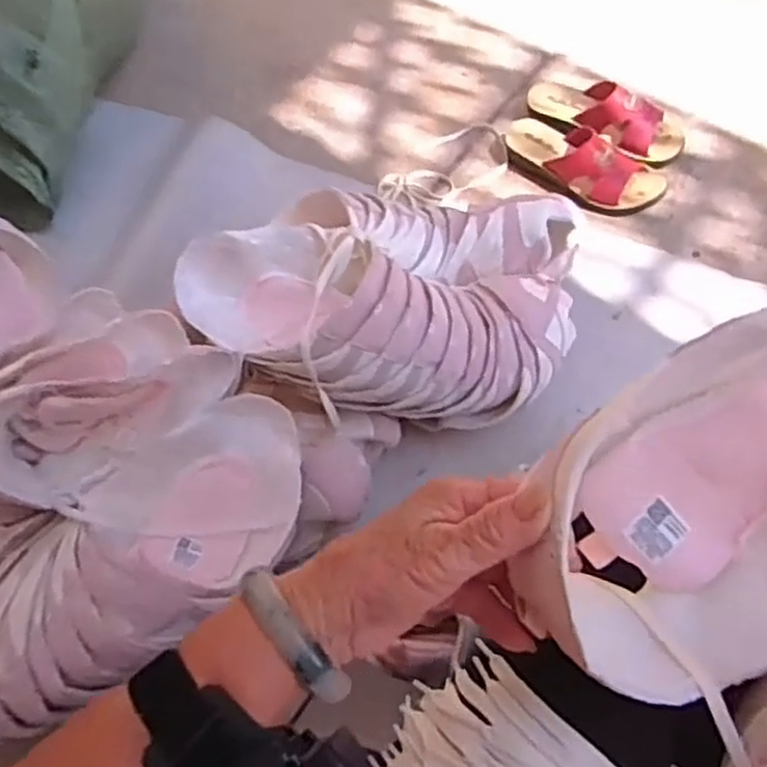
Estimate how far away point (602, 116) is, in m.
1.003
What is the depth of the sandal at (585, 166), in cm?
100.5
